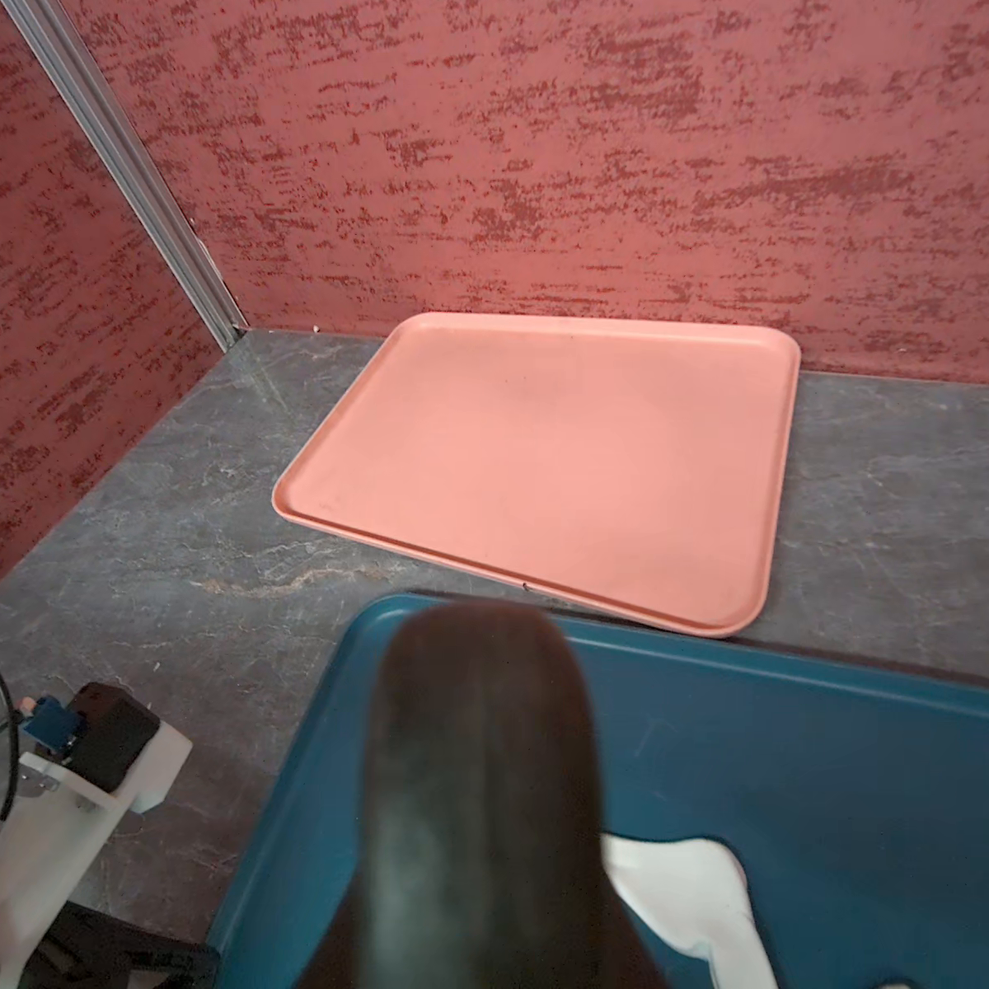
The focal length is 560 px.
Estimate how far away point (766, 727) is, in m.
0.279
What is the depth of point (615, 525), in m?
0.379
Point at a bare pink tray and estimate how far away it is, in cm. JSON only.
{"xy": [547, 452], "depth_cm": 43.8}
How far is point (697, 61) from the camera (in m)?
0.345
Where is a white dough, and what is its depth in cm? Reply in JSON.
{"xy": [692, 892], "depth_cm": 24.1}
